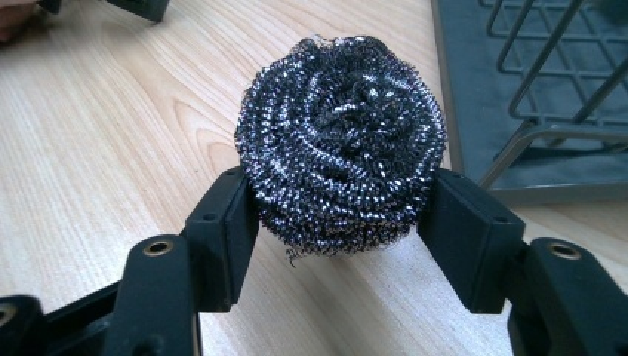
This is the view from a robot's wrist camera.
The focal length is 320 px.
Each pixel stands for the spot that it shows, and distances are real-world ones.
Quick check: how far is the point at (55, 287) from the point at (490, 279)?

The distance is about 16.9 centimetres.

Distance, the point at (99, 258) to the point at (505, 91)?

22.0 centimetres

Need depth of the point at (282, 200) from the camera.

8.4 centimetres, roughly.

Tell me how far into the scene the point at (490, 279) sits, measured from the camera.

Somewhere near 7.2 centimetres.

